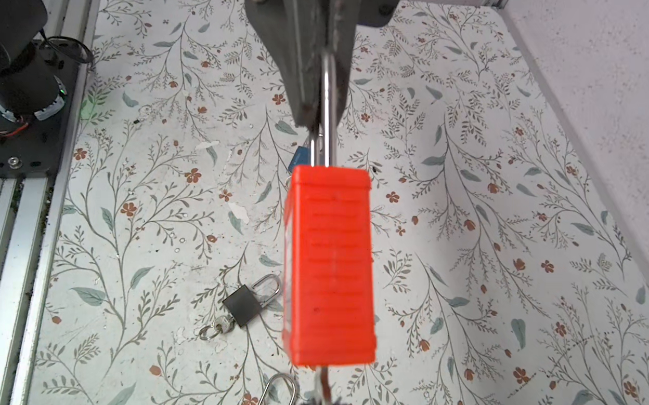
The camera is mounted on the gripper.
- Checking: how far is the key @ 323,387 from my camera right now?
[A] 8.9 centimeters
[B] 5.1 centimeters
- A
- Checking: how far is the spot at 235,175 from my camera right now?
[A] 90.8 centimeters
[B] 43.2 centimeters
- B
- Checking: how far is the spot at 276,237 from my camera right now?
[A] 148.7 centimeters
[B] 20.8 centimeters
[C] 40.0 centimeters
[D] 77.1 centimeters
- C
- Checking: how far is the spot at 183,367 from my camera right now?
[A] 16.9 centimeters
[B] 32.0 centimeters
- B
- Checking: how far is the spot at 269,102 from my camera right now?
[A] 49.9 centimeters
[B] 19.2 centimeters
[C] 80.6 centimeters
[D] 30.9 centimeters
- A
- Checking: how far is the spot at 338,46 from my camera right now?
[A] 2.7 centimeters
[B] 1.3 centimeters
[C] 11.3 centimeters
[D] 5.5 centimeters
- C
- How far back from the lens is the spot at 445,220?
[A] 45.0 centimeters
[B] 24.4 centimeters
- A
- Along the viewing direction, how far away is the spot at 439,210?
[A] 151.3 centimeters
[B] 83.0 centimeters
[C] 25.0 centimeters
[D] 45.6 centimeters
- D
